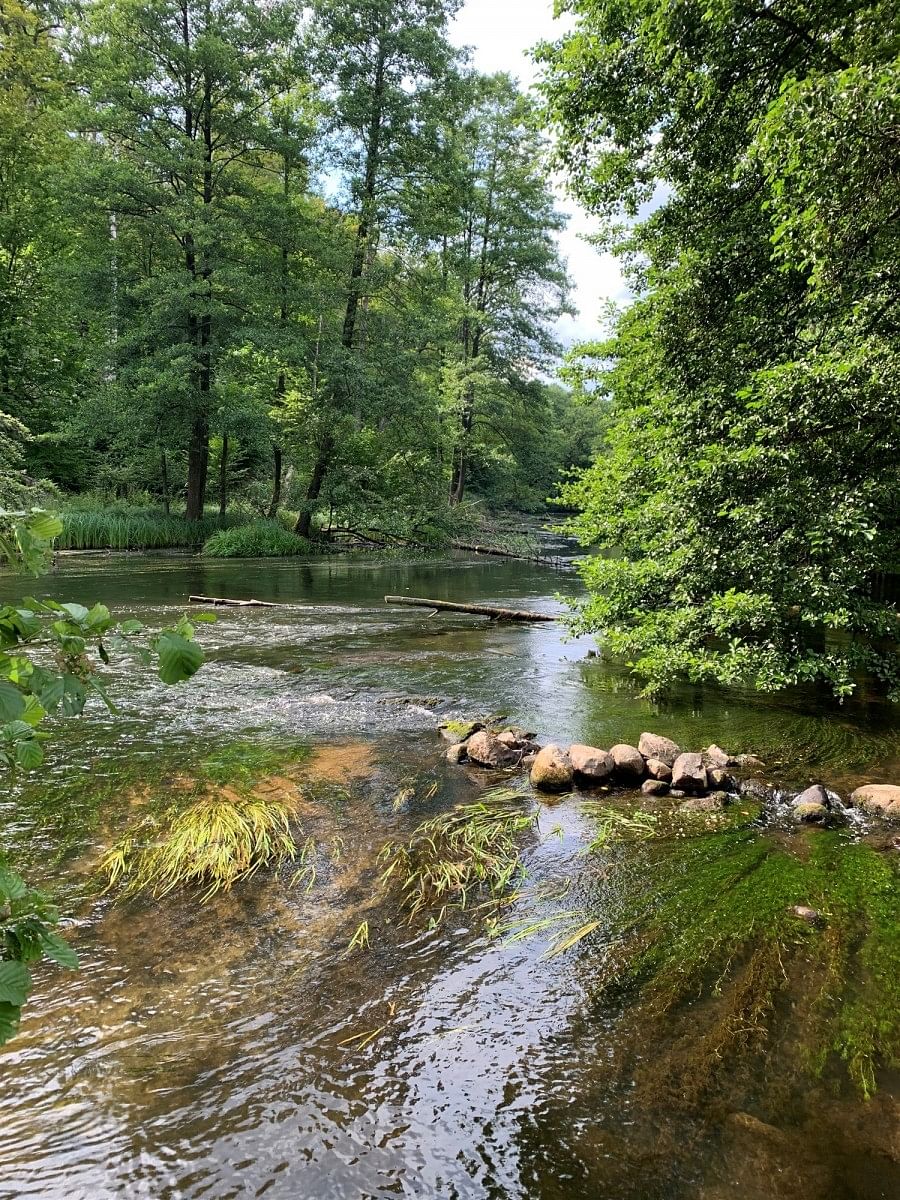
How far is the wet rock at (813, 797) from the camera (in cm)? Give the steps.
Edges: (791, 802), (830, 804)
Actual size ≈ 30.6 cm
Size in pixels = √((830 − 791)² + (804 − 802)²) = 39 px
Focal length ≈ 670 px
Depth = focal length × actual size ÷ size in pixels = 670 × 30.6 ÷ 39 = 525.7 cm
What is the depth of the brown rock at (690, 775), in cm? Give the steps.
Edges: (690, 752), (690, 793)
Actual size ≈ 35.1 cm
Size in pixels = 793 − 752 = 41 px
Depth = focal length × actual size ÷ size in pixels = 670 × 35.1 ÷ 41 = 573.6 cm
